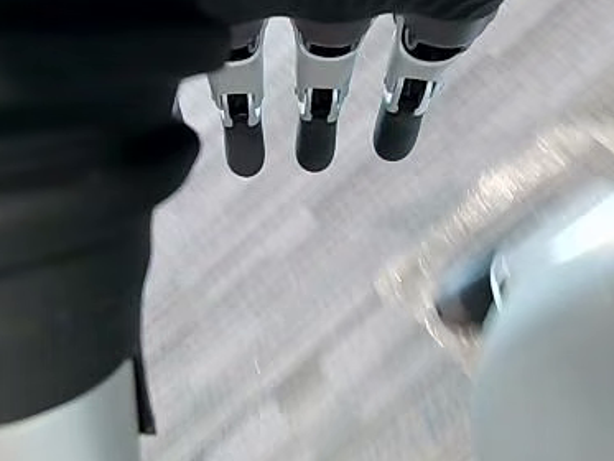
**Question:** 30 millimetres — is the point at <134, 239> closer than that to the camera? Yes or no?
**Answer:** no

**Question:** 200 millimetres — is the point at <501, 121> closer than that to the camera? Yes or no?
**Answer:** no

**Question:** 700 millimetres — is the point at <553, 149> closer than that to the camera? Yes or no?
**Answer:** yes

**Question:** 1100 millimetres — is the point at <185, 428> closer than that to the camera? Yes or no?
**Answer:** yes

